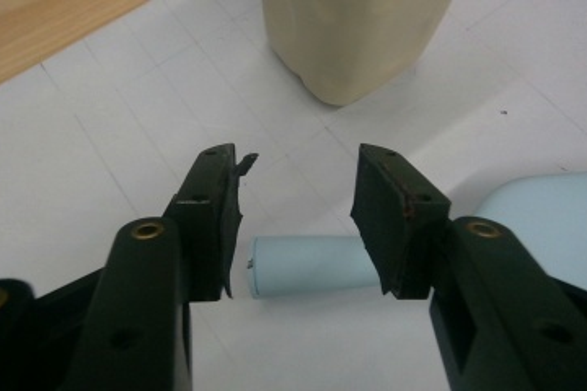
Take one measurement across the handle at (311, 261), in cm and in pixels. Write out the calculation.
Physical size ≈ 2.6 cm
Edges: (311, 235), (313, 290)
Size in pixels = √((313 - 311)² + (290 - 235)²) = 55 px
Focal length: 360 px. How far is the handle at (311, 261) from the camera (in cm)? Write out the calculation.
Distance = focal length · physical size / size in pixels = 360 · 2.6 / 55 = 17.0 cm
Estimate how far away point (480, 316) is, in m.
0.060
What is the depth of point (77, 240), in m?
0.199
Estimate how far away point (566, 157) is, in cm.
20.7
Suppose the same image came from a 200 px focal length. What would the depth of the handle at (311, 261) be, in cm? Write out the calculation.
Distance = focal length · physical size / size in pixels = 200 · 2.6 / 55 = 9.5 cm
